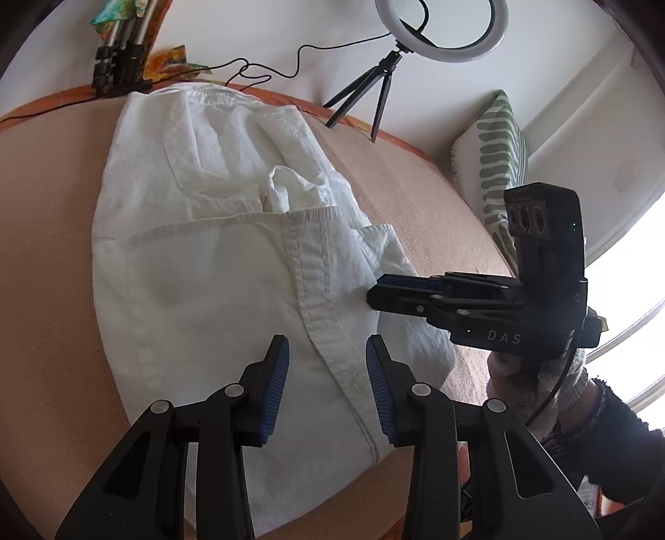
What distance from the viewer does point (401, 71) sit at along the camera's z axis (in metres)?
0.44

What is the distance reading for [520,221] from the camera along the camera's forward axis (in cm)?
14.7

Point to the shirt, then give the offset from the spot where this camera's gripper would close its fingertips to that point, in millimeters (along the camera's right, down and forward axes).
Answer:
(216, 298), offset (-59, -22, -5)

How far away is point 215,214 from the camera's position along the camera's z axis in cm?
14.4

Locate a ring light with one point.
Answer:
(442, 29)

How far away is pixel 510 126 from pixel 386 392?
1.00 meters

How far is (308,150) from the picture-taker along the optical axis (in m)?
0.25

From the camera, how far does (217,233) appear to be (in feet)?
0.46

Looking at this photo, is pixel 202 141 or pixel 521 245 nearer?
pixel 521 245

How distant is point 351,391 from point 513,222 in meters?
0.17

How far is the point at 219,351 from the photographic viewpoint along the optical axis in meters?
0.12

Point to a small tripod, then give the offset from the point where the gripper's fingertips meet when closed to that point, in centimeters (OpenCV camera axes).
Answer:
(385,66), offset (10.5, -41.6, 21.3)

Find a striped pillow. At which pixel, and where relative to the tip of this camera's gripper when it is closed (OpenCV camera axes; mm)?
(495, 153), offset (568, -448, 532)

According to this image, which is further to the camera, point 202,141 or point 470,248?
point 470,248

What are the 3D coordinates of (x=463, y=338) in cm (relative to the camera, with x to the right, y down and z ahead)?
(8.3, 3.9, 13.9)

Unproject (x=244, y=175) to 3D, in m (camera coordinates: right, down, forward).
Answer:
(-0.072, -0.086, 0.201)

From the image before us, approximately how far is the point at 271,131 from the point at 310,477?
322 millimetres

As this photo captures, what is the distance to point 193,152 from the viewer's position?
0.16 metres

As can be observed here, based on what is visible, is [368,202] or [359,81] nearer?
[368,202]

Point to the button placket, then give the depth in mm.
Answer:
(320, 298), 157 mm

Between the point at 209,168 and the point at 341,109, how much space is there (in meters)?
0.32

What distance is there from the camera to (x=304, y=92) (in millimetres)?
425
